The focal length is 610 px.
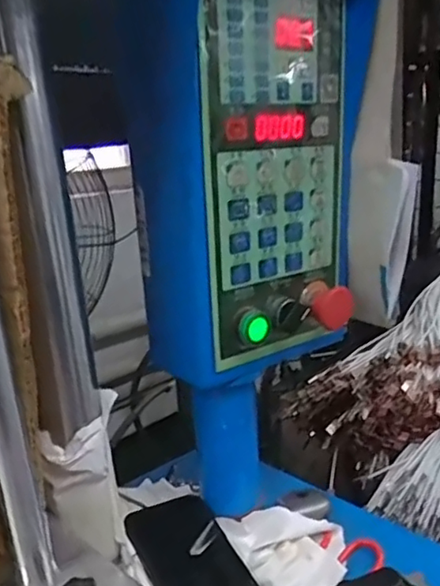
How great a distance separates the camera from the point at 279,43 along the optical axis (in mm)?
482

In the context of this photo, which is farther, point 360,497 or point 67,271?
point 360,497

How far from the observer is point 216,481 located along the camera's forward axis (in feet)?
1.86

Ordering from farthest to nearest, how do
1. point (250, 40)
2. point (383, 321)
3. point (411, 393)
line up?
point (411, 393) > point (383, 321) > point (250, 40)

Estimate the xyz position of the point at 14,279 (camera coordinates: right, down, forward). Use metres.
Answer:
(-0.109, -0.005, 0.347)

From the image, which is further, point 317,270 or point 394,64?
point 317,270

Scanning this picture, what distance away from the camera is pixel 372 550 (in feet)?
1.79

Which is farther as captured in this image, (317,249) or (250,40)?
(317,249)

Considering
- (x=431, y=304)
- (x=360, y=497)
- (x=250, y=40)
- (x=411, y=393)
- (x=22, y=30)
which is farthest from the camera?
(x=431, y=304)

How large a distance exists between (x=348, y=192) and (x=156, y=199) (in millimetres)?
173

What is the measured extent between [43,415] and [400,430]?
0.47 meters

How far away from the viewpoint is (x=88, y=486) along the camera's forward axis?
45.0cm

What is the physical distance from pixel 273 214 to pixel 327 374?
0.45 m

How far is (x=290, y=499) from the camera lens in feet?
2.00

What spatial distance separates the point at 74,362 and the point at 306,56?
0.29 m

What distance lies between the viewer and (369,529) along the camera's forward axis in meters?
0.58

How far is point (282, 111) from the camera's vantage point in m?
0.49

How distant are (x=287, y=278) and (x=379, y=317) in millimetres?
107

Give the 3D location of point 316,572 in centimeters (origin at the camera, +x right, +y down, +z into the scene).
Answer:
(8.4, 24.6, 50.8)

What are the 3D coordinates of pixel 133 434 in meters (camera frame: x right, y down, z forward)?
(-0.275, 0.452, 1.946)

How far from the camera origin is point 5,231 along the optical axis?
33.9 centimetres

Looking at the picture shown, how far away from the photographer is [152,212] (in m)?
0.51

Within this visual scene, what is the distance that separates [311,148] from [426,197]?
1167mm
